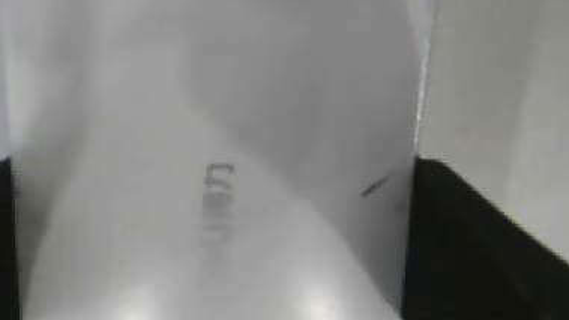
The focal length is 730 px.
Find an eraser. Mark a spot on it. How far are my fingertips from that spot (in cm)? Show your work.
Where the fingertips would meet: at (211, 206), depth ≈ 12.1 cm
Eraser: at (216, 20), depth ≈ 10.3 cm
Ahead = object depth - fingertip depth = 10.3 - 12.1 = -1.8 cm
Right of the fingertips ≈ 0.1 cm
Down from the fingertips ≈ -3.0 cm
Straight-line distance = √(ahead² + right² + down²) = √((-1.8)² + 0.1² + (-3.0)²) = 3.5 cm
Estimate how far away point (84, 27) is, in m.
0.10
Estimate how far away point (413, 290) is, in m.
0.11
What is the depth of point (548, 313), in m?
0.07
